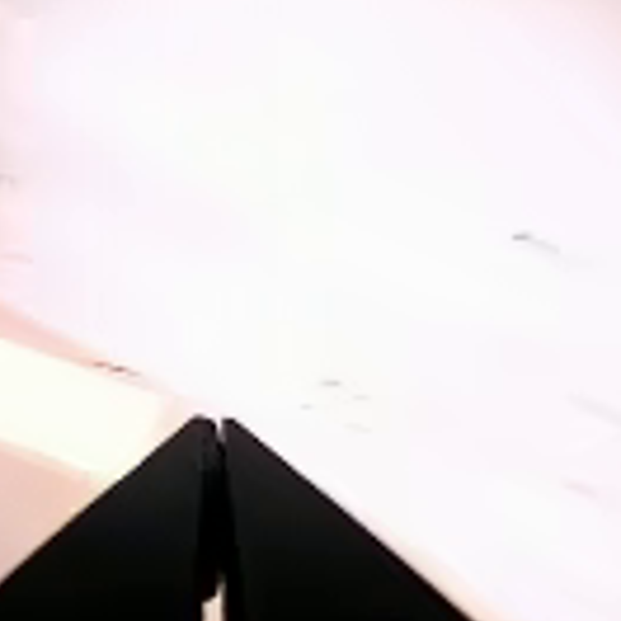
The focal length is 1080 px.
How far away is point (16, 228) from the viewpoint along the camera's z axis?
38.6 cm

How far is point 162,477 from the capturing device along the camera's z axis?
13.7cm

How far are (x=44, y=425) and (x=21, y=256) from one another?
0.062 m

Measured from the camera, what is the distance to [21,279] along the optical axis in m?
0.385

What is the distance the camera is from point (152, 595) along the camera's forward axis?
10.6cm

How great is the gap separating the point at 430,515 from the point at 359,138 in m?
0.132

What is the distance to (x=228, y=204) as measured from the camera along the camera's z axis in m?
0.382

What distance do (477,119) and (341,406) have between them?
0.358 feet

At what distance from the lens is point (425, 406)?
0.375 m

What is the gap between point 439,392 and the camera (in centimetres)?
37.5

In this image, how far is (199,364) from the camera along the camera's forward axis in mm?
380

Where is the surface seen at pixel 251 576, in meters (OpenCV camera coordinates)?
(-0.007, 0.031, 0.124)

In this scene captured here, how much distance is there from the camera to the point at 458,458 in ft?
1.228

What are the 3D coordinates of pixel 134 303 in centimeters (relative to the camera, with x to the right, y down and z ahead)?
(-6.3, -0.3, 38.2)

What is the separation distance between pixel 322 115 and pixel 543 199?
0.081m

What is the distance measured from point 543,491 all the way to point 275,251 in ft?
0.398

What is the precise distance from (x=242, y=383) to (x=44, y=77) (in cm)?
13.3

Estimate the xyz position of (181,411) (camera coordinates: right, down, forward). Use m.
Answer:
(-0.046, 0.036, 0.381)
